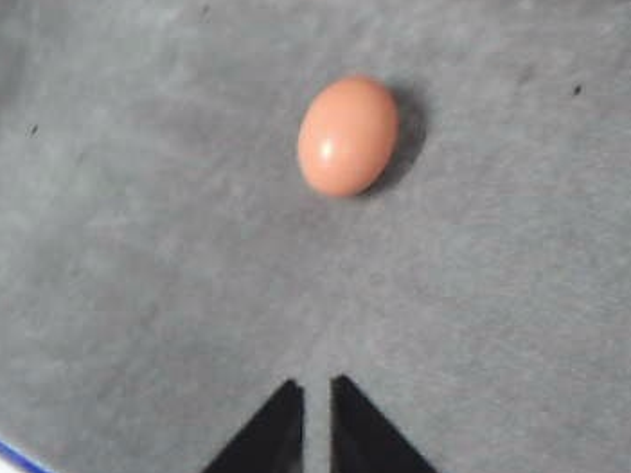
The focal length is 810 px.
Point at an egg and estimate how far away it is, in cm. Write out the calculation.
Position in the image: (347, 130)
Endpoints: (328, 195), (367, 77)
Apparent size = sqrt((367 - 328)**2 + (195 - 77)**2) = 124 px
True size ~ 5.8 cm
Distance from the camera = focal length * true size / apparent size = 810 * 5.8 / 124 = 37.9 cm
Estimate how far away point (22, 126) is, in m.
0.480
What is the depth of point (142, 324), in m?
0.394
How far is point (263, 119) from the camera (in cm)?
41.9
